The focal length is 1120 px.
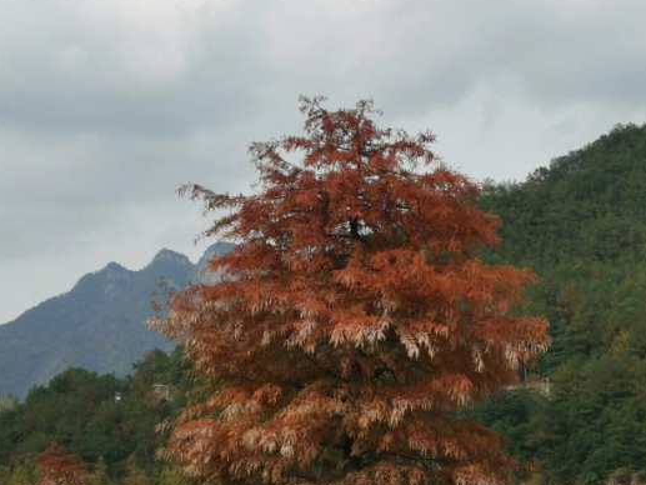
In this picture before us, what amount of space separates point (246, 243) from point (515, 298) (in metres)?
4.61

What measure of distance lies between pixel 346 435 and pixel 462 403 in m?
1.99

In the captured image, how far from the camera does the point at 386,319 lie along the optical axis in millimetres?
17256

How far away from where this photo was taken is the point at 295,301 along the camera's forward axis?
17659 millimetres

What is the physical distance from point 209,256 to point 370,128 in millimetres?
3577

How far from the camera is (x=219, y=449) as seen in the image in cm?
1795

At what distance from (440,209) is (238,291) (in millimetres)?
3590

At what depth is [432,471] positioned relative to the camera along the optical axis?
18064mm

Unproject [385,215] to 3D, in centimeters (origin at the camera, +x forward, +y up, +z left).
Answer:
(1882, 44, -104)

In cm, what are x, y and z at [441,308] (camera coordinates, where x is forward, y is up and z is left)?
(1782, -105, -189)

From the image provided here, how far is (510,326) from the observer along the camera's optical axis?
1823cm

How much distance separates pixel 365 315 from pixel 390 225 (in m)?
2.19

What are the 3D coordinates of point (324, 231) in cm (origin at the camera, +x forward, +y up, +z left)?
(1864, 17, -2)

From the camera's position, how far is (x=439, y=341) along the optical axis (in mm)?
17872

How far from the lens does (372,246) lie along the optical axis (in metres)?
18.9

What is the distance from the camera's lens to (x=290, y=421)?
17.2 m

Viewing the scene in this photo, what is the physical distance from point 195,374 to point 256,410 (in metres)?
1.78

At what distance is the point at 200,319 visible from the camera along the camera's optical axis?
18.8 metres
